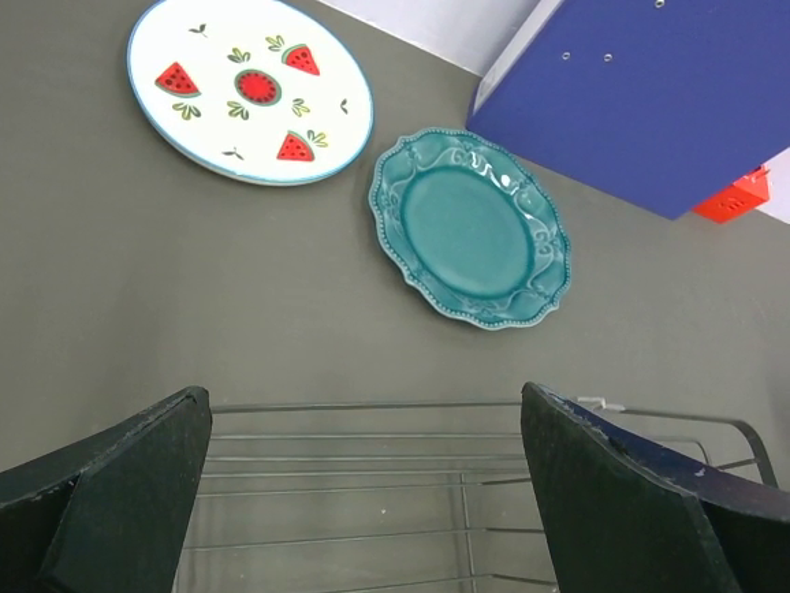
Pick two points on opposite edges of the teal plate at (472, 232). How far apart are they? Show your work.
Actual size ≈ 20.2 cm
Edge pixels: (401, 138), (538, 320)
Size in pixels = √((538 − 401)² + (320 − 138)²) = 228 px
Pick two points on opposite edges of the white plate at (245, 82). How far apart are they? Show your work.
Actual size ≈ 20.5 cm
Edge pixels: (134, 92), (369, 92)
Size in pixels = 369 − 134 = 235 px
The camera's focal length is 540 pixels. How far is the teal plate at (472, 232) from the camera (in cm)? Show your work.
Distance from the camera = focal length × actual size ÷ size in pixels = 540 × 20.2 ÷ 228 = 47.8 cm
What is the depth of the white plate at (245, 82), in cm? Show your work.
Distance from the camera = focal length × actual size ÷ size in pixels = 540 × 20.5 ÷ 235 = 47.1 cm
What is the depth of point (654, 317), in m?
0.550
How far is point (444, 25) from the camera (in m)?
0.546
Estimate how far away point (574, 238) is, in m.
0.549
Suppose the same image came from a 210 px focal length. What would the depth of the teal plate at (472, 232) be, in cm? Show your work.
Distance from the camera = focal length × actual size ÷ size in pixels = 210 × 20.2 ÷ 228 = 18.6 cm
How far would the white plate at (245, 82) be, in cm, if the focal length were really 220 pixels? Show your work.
Distance from the camera = focal length × actual size ÷ size in pixels = 220 × 20.5 ÷ 235 = 19.2 cm
